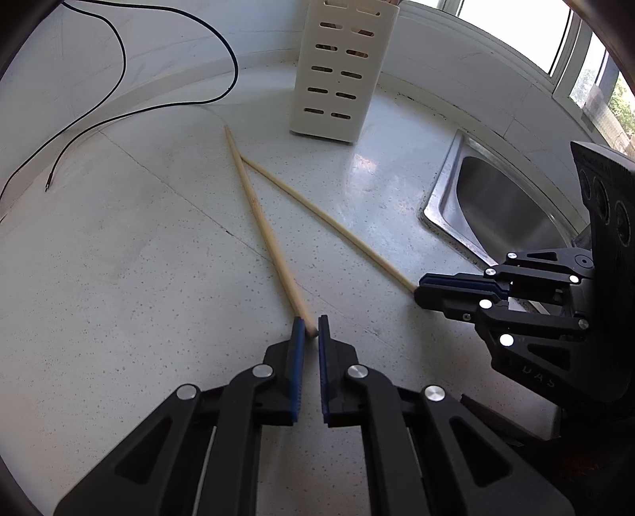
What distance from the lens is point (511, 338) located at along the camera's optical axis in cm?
8.0

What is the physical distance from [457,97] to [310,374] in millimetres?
621

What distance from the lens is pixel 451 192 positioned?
252 mm

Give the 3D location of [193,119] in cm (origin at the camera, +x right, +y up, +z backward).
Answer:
(-15.5, 18.9, -24.4)

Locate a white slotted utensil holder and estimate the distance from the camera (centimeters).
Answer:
(337, 72), 17.2 centimeters

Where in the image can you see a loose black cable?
(124, 116)

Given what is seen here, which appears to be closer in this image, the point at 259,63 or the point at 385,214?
the point at 385,214

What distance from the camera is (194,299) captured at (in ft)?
0.426

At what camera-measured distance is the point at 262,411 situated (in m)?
0.065

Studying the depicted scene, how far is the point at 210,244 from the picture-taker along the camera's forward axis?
151 millimetres

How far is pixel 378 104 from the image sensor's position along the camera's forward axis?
0.358 metres

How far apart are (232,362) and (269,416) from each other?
0.190 feet

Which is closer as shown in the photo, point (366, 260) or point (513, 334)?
point (513, 334)

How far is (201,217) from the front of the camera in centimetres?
16.2

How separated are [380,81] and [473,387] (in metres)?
0.639

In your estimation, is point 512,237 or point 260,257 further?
point 512,237

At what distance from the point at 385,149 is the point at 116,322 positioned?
0.309 m

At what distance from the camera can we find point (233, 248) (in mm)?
153

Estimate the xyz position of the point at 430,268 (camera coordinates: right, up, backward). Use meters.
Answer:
(0.089, -0.002, -0.171)
